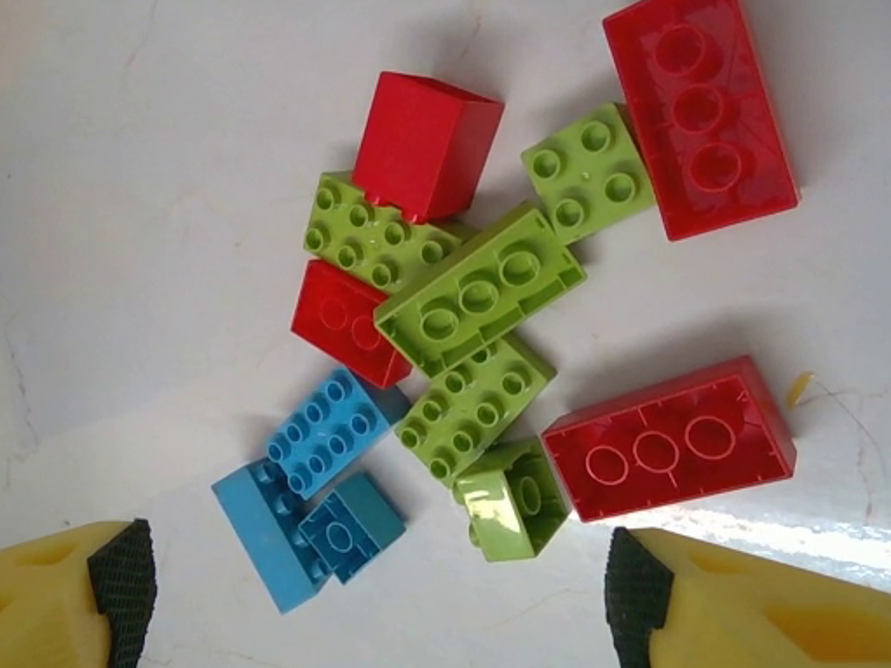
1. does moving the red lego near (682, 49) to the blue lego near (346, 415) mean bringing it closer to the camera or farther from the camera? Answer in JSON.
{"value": "farther"}
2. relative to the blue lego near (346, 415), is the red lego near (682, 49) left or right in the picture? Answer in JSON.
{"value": "right"}
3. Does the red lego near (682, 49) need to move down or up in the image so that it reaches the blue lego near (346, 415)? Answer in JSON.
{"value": "down"}
